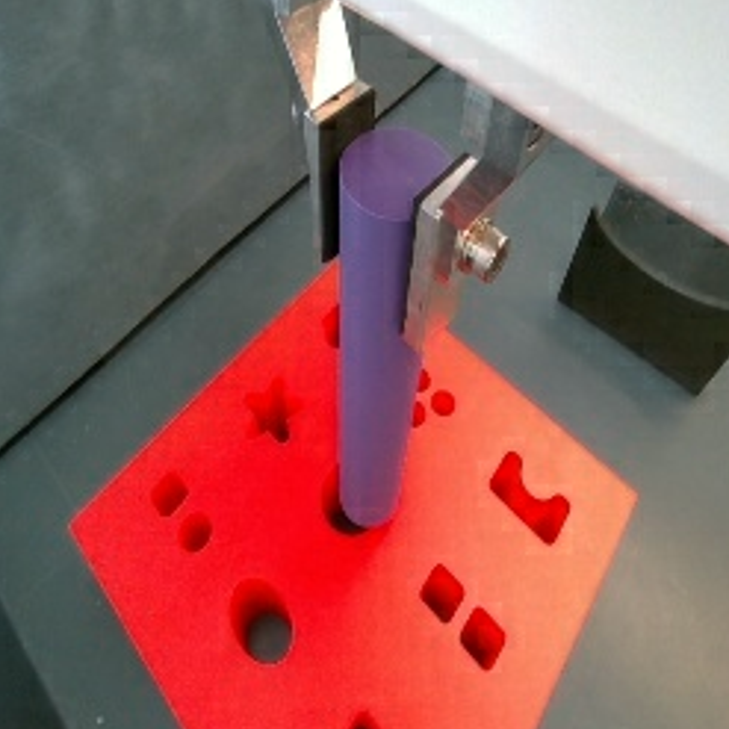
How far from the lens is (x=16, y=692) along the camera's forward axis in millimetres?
231

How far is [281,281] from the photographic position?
1.326 ft

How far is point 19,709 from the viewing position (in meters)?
0.22

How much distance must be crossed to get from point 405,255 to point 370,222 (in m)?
0.01

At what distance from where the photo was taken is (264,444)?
27.5 cm

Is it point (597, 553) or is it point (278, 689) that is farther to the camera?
point (597, 553)

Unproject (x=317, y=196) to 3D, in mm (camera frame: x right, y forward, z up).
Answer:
(-15, 145, 40)

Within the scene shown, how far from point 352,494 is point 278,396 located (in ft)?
0.30

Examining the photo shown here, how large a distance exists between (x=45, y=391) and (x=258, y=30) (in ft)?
0.99

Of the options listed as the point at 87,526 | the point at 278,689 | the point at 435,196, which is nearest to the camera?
the point at 435,196

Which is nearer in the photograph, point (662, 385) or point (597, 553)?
point (597, 553)

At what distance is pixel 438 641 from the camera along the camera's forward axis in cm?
22.7

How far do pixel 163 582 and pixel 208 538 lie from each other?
3.6cm

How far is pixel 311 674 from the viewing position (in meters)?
0.22

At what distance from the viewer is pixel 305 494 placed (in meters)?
0.26

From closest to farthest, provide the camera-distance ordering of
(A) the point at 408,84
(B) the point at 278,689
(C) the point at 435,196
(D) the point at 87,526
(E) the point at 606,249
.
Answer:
(C) the point at 435,196 < (B) the point at 278,689 < (D) the point at 87,526 < (E) the point at 606,249 < (A) the point at 408,84

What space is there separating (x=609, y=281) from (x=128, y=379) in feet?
1.24

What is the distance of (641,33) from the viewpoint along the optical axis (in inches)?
2.47

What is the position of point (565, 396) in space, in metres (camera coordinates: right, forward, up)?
(0.153, 0.357, -0.019)

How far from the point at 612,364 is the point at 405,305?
288mm

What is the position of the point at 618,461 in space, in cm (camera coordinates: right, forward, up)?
(18.1, 33.3, -5.2)

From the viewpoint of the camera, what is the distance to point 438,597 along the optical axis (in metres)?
0.26

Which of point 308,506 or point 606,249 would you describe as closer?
point 308,506
